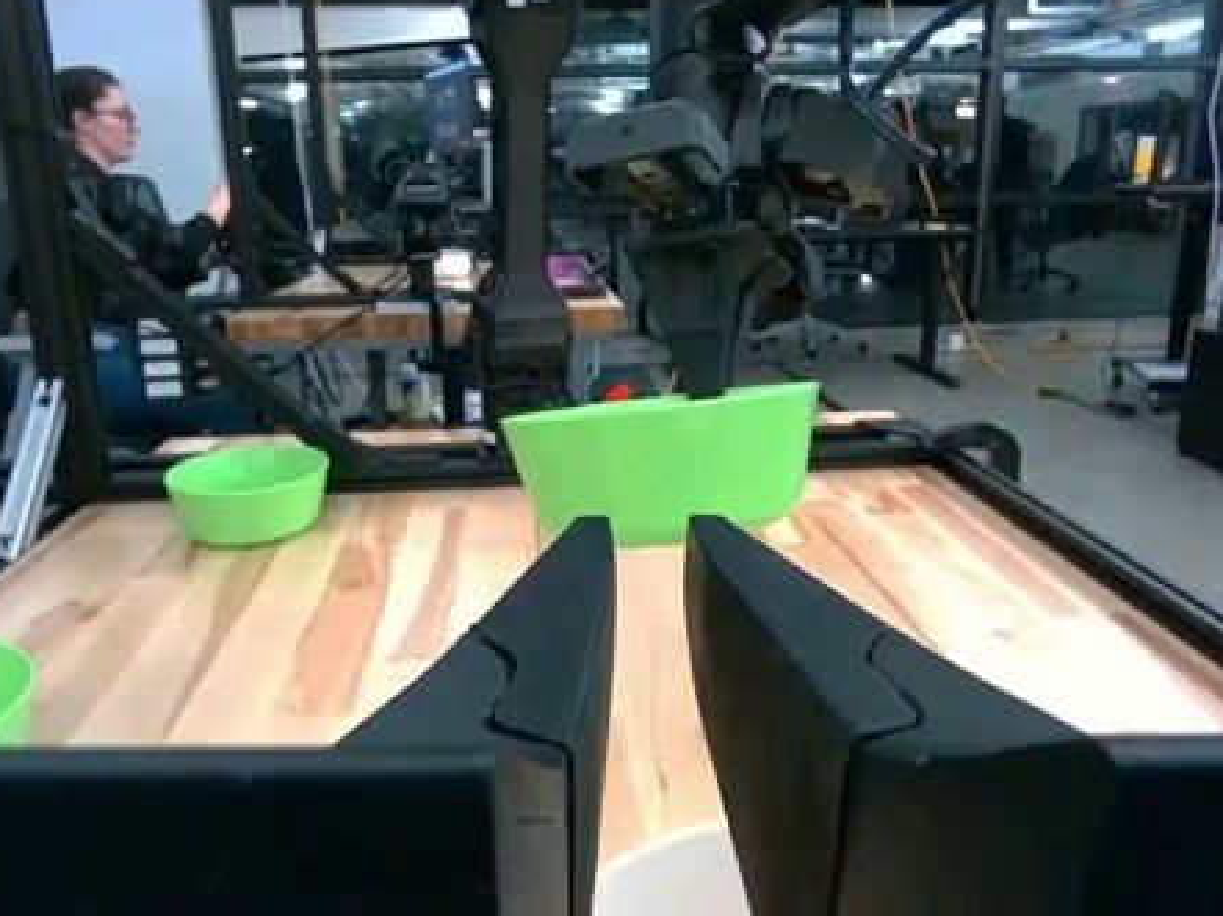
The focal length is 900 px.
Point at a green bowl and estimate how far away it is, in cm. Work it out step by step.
Position in the image: (654, 460)
Opposite edges: (524, 485), (805, 455)
Span in pixels = √((805 - 524)² + (485 - 455)²) = 283 px
True span ≈ 9.5 cm
Distance from the camera = focal length · true span / span in pixels = 900 · 9.5 / 283 = 30.2 cm
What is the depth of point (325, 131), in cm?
351.7
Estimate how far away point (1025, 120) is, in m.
4.394
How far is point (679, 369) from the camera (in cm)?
39.7
